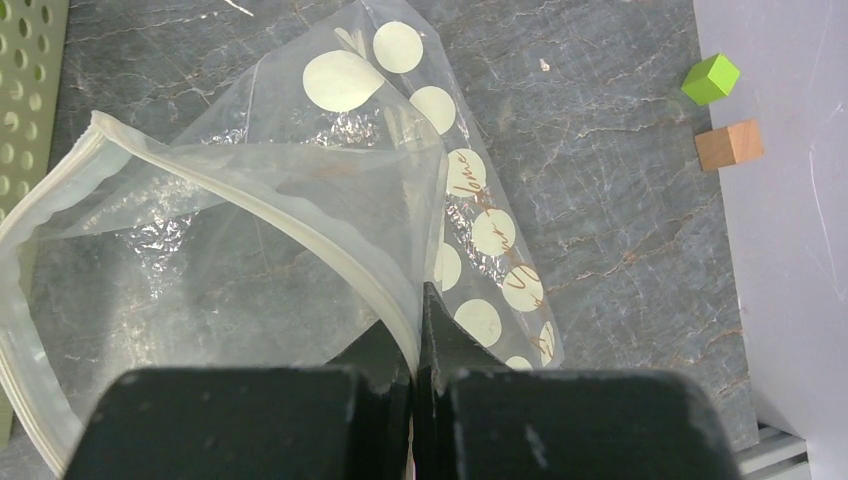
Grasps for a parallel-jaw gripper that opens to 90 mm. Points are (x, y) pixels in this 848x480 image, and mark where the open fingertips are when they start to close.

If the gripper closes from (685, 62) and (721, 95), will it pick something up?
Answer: Yes

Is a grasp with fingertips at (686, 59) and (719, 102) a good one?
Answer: Yes

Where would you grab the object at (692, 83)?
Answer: [[696, 46], [702, 120]]

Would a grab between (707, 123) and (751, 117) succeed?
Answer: No

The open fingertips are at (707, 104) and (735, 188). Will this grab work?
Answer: Yes

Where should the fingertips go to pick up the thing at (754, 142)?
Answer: [[706, 102], [730, 192]]

